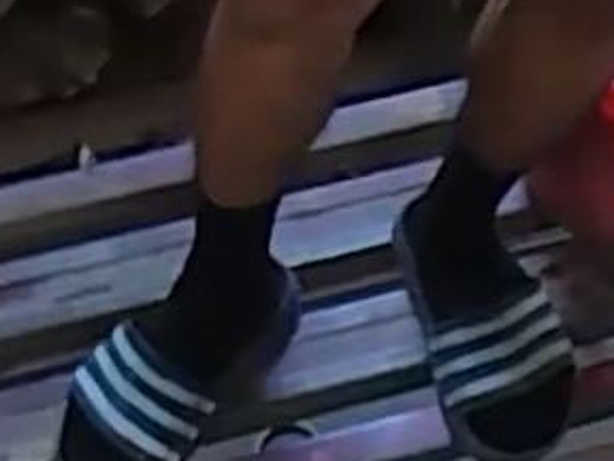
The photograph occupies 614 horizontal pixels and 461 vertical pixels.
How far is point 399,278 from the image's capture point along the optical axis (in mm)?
1194

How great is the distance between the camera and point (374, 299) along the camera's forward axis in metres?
1.177

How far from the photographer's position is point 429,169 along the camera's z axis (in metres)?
1.259

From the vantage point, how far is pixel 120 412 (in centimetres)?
110.4

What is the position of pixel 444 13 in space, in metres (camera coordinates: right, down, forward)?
(0.190, -0.299, 1.946)

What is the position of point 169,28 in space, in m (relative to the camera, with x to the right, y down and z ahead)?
(-0.182, -0.265, 1.860)

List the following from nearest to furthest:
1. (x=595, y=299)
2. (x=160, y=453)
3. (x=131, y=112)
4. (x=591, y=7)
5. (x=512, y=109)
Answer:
(x=591, y=7) < (x=512, y=109) < (x=160, y=453) < (x=595, y=299) < (x=131, y=112)

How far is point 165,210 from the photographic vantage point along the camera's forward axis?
49.24 inches

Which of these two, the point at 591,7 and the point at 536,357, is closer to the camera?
the point at 591,7

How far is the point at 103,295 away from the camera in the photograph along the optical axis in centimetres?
120.0

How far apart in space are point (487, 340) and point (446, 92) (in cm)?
26.0

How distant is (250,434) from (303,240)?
0.571 ft

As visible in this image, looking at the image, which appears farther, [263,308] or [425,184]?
[425,184]

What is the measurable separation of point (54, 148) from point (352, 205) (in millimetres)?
801

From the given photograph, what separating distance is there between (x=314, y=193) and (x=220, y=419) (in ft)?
0.722

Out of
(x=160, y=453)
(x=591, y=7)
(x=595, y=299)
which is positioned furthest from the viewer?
(x=595, y=299)

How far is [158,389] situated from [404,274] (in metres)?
0.240

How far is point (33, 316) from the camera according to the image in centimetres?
119.9

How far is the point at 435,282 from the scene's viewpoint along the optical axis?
1120 mm

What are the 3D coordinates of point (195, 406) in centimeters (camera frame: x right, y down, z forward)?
(-8.8, 13.9, 109.3)

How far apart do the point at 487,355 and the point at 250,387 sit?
196mm

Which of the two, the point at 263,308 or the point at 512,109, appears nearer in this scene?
the point at 512,109

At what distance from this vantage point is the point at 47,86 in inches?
75.99
